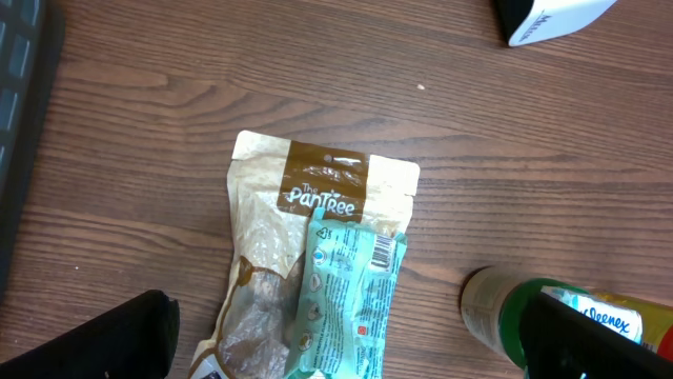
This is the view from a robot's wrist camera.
**If the image is read out row by row starting from the top, is the teal packet at (353, 256) reached before the green lid?**
Yes.

**Which direction, right or left, would the green lid need to go to end up on the other side of the teal packet at (353, 256) as seen by the camera?**
Left.

**Which image direction, left or right, takes a centred tool away from the green lid?**
Left.

**If the bottle at (498, 291) and the teal packet at (353, 256) were swept leftward together in the camera's view, which of the teal packet at (353, 256) or the bottle at (498, 291) would be at the back, liable to be bumped from behind?**
The bottle.

**If the photo is rotated 90 degrees clockwise, which ends up farther left: the green lid or the teal packet at (353, 256)?**
The green lid.

